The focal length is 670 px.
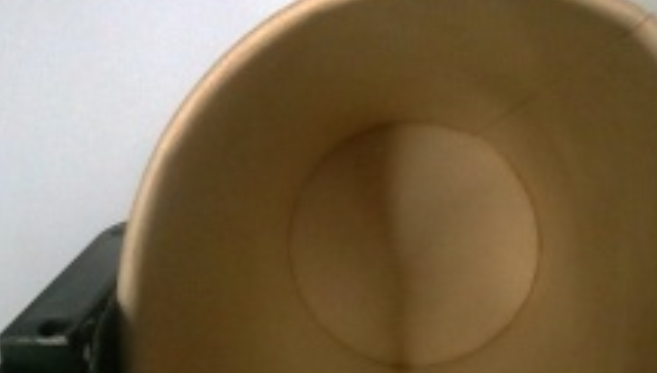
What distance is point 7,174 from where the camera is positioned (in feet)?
0.81

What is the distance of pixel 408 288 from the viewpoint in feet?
0.45

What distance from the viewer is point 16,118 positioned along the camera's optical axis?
24.4 centimetres

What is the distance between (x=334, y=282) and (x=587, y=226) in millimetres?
57

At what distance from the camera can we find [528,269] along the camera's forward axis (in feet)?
0.43

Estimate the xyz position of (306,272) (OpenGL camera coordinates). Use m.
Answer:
(-0.004, -0.018, -0.135)

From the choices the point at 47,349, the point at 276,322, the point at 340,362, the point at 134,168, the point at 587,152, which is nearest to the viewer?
the point at 47,349

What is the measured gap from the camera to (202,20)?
24.0 centimetres

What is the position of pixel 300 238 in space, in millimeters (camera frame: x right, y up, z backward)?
(-5, -11, -133)

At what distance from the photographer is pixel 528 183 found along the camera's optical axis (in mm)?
122

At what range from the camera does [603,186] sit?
0.08 metres

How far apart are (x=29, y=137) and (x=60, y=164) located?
1.5 cm

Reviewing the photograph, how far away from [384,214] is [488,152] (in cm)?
2.4

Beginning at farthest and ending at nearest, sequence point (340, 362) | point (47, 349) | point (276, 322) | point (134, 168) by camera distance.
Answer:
point (134, 168), point (340, 362), point (276, 322), point (47, 349)

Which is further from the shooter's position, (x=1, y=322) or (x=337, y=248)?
(x=1, y=322)

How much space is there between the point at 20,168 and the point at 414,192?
17.1 centimetres

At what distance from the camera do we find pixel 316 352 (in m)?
0.12

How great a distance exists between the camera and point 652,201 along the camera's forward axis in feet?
0.24

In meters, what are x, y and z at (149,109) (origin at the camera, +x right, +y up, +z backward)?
(-0.063, 0.027, -0.242)

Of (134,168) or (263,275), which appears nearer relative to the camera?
(263,275)

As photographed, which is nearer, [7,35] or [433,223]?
[433,223]

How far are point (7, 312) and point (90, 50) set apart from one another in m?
0.10

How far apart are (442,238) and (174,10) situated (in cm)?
14.9
